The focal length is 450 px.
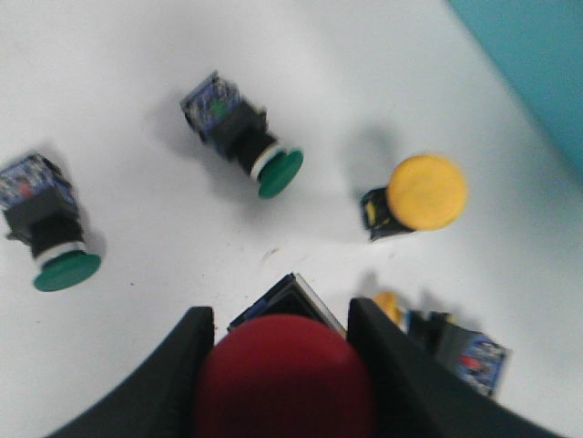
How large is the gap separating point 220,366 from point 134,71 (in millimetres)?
263

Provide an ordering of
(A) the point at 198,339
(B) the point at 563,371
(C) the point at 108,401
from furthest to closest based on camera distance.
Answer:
(B) the point at 563,371, (A) the point at 198,339, (C) the point at 108,401

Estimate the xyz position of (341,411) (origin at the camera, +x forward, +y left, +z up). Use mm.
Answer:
(81, -9, -38)

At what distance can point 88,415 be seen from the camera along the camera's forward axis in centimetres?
6.6

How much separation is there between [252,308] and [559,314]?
249 millimetres

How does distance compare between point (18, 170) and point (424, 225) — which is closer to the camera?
point (424, 225)

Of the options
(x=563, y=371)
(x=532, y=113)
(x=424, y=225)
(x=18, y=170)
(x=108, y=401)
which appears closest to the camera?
(x=108, y=401)

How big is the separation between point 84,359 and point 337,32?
0.268 meters

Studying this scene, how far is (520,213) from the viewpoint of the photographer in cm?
29.9

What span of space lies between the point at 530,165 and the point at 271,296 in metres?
0.243

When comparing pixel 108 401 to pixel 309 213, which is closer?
pixel 108 401

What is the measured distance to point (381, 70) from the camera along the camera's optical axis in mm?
314

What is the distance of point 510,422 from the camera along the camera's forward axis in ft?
0.199

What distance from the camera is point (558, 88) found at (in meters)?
0.278

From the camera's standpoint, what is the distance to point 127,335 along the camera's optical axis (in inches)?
10.62

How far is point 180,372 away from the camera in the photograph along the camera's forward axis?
76mm

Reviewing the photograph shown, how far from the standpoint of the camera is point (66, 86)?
0.302 meters

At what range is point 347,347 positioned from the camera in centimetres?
9.2

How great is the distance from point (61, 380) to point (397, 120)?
266 millimetres

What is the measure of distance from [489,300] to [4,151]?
1.070 ft

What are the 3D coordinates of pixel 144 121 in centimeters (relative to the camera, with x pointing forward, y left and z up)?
(29.4, 9.7, 5.0)

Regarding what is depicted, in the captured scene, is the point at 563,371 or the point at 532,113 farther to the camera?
the point at 532,113

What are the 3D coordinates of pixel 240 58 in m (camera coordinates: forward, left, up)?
(0.312, 0.036, 0.097)
